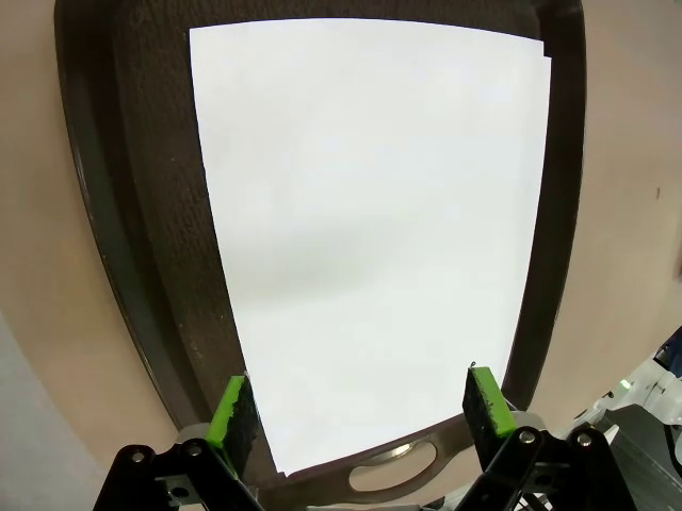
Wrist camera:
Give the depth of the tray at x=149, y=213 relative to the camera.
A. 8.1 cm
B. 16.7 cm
B
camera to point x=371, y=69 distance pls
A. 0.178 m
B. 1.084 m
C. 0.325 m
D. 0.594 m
A
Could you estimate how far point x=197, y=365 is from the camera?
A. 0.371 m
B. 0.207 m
B
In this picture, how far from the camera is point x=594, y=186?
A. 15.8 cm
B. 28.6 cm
B
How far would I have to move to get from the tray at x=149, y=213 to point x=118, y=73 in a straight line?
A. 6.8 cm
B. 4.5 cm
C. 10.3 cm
A
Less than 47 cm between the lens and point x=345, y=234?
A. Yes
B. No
A
